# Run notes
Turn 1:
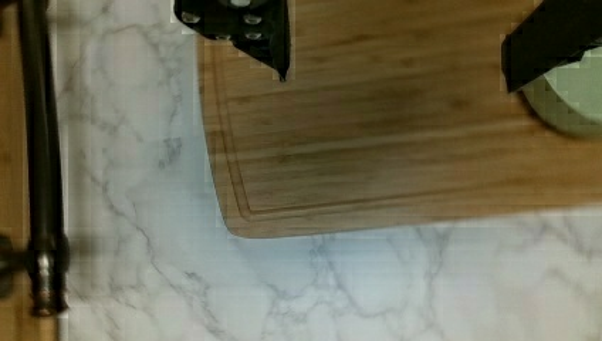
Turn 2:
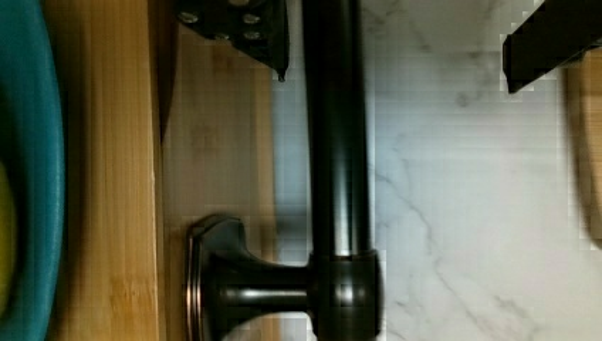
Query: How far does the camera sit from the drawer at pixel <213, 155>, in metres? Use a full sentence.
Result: In camera coordinates, the drawer at pixel <213, 155> has a depth of 0.166 metres.
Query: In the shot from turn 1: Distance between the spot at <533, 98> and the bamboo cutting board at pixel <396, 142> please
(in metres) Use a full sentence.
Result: The segment joining the spot at <533, 98> and the bamboo cutting board at pixel <396, 142> has a length of 0.115 metres.
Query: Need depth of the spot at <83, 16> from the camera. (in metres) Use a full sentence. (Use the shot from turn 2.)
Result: Seen from the camera, the spot at <83, 16> lies at a depth of 0.123 metres.
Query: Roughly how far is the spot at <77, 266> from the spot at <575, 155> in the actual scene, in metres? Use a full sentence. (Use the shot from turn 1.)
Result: From the spot at <77, 266> to the spot at <575, 155> it is 0.443 metres.
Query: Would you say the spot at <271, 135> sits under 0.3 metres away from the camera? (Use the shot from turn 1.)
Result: No
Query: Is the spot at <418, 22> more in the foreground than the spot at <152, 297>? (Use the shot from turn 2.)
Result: No
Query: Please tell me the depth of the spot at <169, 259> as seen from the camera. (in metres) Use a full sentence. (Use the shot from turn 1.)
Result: The photo places the spot at <169, 259> at a depth of 0.388 metres.
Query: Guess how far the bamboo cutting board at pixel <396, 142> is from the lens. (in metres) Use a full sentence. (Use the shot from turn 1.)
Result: The depth at the bamboo cutting board at pixel <396, 142> is 0.381 metres.
